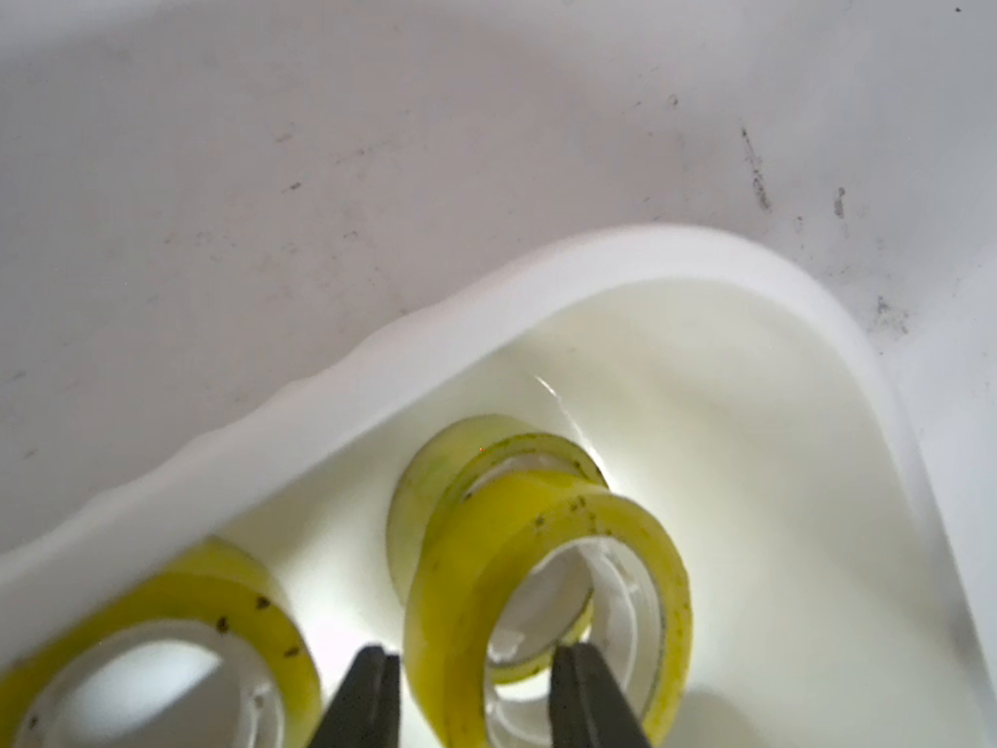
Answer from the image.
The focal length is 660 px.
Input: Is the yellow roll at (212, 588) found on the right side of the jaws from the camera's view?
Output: No.
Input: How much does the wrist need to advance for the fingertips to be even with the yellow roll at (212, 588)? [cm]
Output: 0.7
